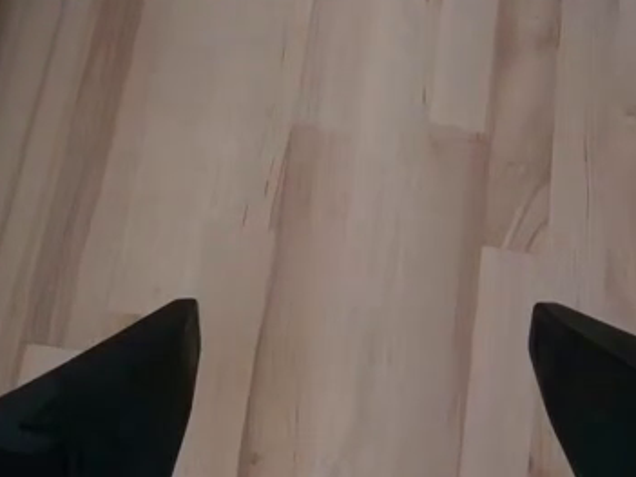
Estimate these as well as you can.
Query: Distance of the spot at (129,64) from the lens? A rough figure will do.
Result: 38 centimeters
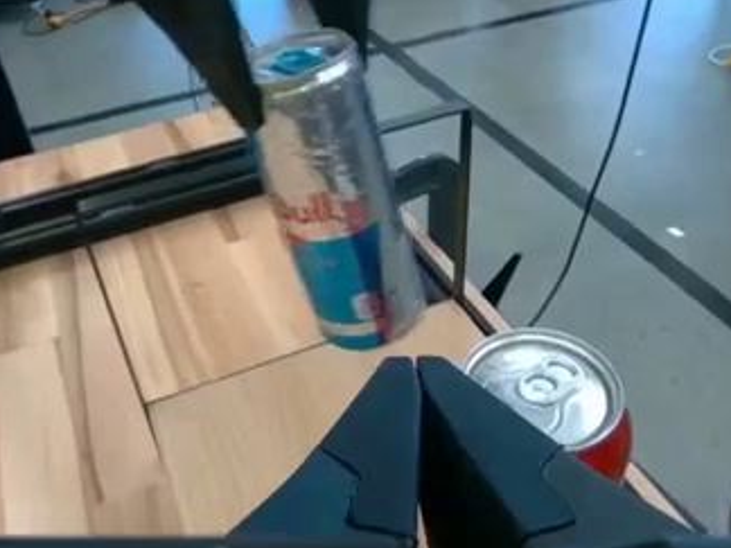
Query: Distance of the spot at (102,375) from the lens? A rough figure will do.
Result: 49 centimeters
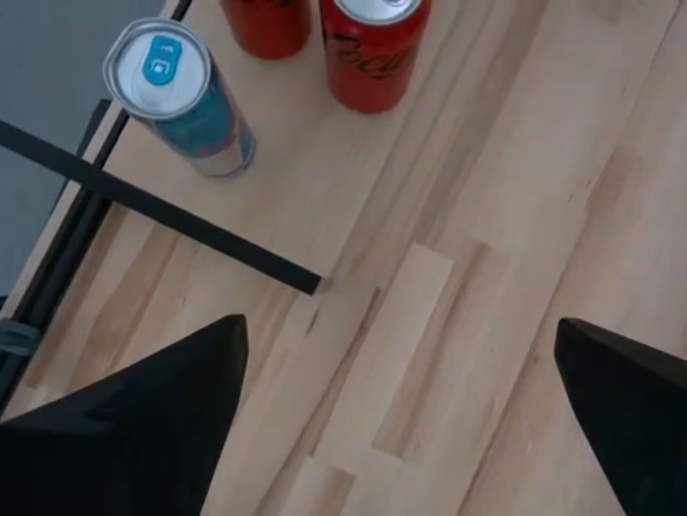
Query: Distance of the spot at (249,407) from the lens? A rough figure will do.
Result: 40 centimeters
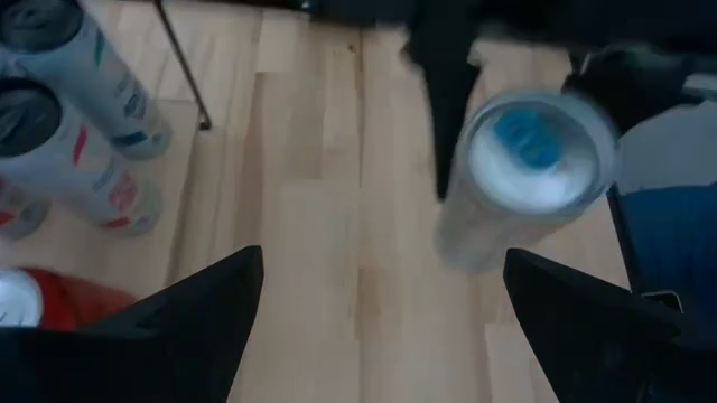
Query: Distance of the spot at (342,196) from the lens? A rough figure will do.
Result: 43 centimeters
